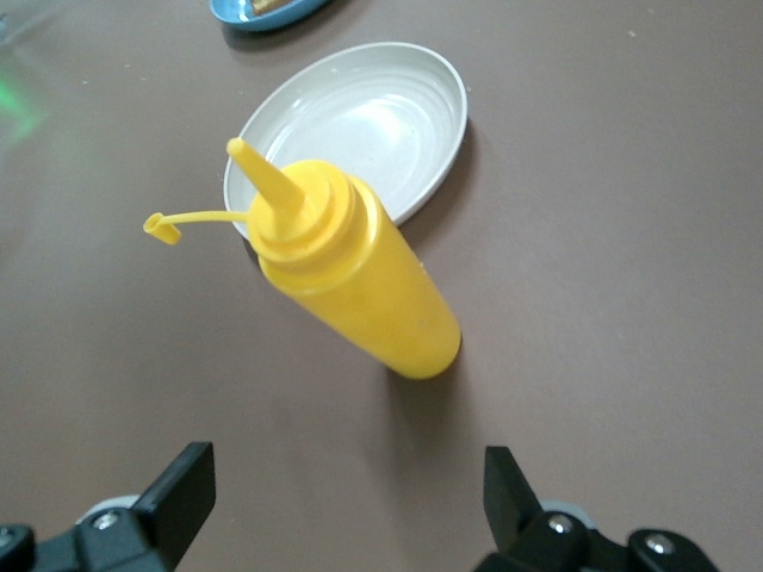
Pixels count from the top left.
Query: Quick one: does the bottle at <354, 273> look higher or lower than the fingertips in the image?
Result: higher
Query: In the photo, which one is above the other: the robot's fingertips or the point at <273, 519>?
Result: the robot's fingertips
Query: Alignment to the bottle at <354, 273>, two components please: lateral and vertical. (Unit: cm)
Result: 0.1 right; 6.6 up
